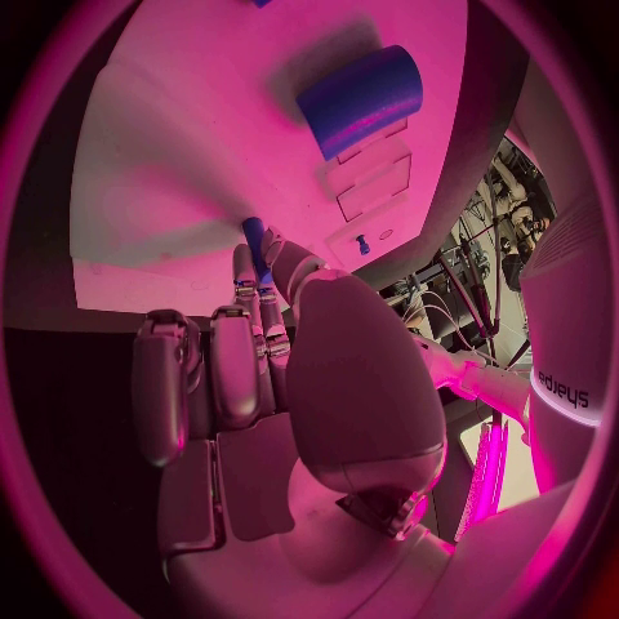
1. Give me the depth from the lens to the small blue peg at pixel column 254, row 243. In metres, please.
0.126 m
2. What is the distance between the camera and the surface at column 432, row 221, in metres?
0.259 m
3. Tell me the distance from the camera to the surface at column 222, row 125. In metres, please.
0.067 m
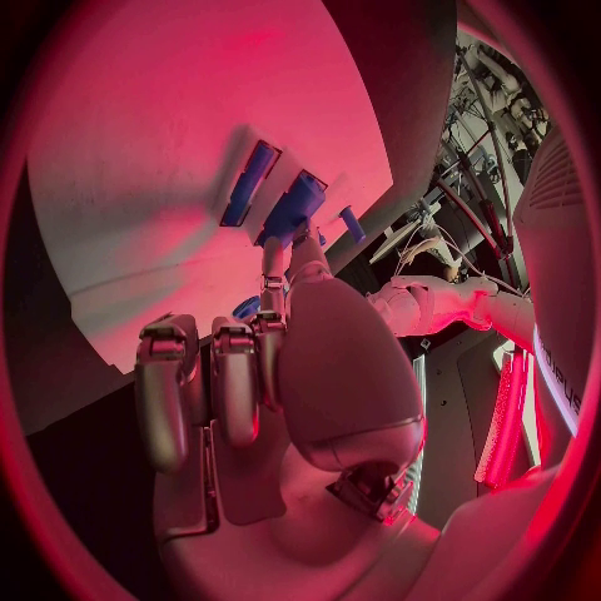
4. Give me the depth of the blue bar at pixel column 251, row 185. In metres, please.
0.097 m
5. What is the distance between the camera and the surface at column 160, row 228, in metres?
0.087 m
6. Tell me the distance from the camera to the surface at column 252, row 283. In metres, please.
0.259 m
